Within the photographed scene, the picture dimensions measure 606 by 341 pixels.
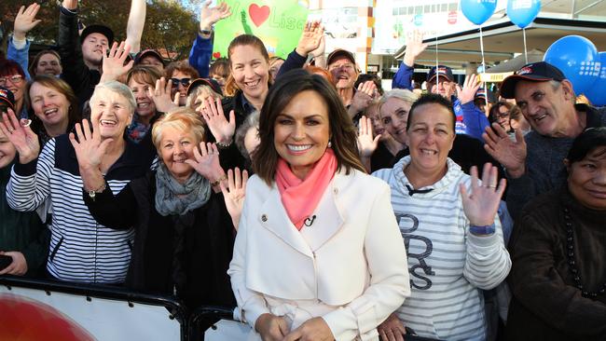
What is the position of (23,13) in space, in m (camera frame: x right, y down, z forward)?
(-2.95, -1.66, 4.91)

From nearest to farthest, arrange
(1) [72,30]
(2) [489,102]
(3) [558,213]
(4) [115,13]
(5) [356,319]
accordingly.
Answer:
(5) [356,319], (3) [558,213], (1) [72,30], (2) [489,102], (4) [115,13]

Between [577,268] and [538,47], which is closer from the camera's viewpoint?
[577,268]

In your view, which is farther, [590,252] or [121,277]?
[121,277]

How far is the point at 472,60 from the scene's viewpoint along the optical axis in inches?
1133

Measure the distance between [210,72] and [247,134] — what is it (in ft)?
12.0

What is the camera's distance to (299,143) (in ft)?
6.07

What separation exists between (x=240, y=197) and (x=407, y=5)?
4054 cm

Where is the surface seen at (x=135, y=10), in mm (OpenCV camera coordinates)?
(-1826, -1744, 5066)

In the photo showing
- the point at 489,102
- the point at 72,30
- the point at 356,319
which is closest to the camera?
the point at 356,319

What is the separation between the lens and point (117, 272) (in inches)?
110

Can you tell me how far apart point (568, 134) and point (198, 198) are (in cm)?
233

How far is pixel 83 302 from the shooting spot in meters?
2.60

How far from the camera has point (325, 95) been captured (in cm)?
186

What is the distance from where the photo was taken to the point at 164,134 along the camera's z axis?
9.01 feet

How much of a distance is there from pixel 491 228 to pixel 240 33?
5.44 metres

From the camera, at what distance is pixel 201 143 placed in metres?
2.71

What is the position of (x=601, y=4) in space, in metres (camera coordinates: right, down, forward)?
(9.87, -5.50, 15.34)

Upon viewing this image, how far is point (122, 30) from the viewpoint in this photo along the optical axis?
75.4 feet

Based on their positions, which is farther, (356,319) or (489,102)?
(489,102)

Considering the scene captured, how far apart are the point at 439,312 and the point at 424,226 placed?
1.30 ft

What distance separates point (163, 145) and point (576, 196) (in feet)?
7.13

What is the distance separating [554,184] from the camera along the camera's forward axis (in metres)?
2.74
